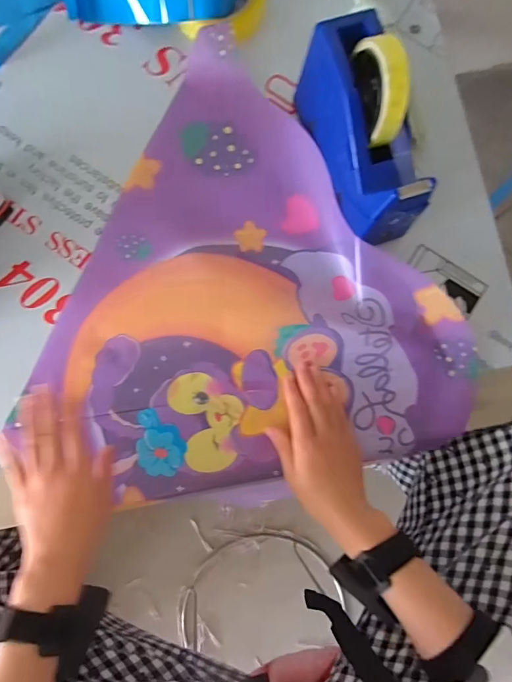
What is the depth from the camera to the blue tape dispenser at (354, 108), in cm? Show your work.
Edges: (322, 21), (395, 240)
True size across the line of sight ~ 23.9 cm
Apparent size = sqrt((395 - 322)**2 + (240 - 21)**2) = 231 px
Focal length ~ 400 px
Depth = focal length * true size / apparent size = 400 * 23.9 / 231 = 41.4 cm
